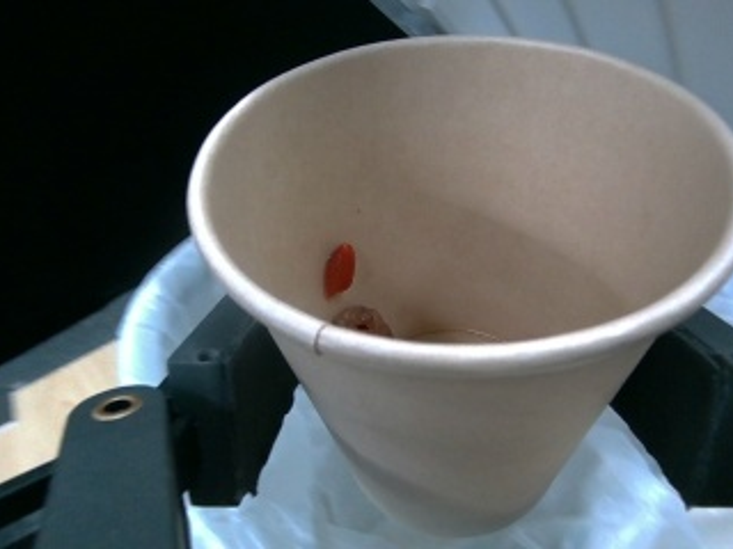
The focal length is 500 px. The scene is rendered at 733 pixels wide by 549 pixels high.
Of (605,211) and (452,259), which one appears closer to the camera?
(605,211)

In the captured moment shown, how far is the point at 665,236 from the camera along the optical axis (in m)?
0.069

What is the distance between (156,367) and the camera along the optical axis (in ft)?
0.564

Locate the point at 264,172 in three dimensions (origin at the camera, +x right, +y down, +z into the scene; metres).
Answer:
(-0.015, -0.016, 0.078)

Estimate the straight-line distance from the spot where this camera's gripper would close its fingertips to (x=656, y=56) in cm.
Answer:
10.6

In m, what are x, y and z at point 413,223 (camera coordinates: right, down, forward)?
(0.011, -0.011, 0.109)

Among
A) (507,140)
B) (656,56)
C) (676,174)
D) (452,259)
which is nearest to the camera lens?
(676,174)

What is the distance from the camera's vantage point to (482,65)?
3.35 inches

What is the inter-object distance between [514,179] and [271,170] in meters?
0.046

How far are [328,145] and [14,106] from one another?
93.1 cm

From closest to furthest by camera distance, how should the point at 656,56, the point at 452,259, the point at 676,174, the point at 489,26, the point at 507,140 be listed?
the point at 676,174
the point at 507,140
the point at 452,259
the point at 656,56
the point at 489,26

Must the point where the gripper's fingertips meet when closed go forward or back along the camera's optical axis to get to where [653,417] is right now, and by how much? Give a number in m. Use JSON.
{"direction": "back", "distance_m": 0.035}

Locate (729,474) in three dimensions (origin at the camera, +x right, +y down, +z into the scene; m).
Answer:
(0.052, 0.029, 0.067)

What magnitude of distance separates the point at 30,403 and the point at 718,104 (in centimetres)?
55.1

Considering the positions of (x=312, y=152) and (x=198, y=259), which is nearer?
(x=312, y=152)

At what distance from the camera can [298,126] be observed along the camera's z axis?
0.082 metres

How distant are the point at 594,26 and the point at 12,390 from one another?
556 mm

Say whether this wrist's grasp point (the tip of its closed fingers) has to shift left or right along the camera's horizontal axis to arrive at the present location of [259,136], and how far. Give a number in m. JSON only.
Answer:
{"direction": "left", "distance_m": 0.034}

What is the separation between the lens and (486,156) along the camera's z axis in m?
0.094

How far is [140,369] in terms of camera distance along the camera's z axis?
6.51 inches

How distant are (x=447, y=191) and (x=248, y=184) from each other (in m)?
0.044

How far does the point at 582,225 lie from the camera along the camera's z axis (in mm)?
88

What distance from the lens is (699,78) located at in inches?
5.30

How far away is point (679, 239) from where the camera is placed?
0.066 metres

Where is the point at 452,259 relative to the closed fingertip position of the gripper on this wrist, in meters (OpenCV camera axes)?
(0.003, -0.010, 0.007)

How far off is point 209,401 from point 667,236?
0.226 ft

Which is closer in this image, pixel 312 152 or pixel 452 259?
pixel 312 152
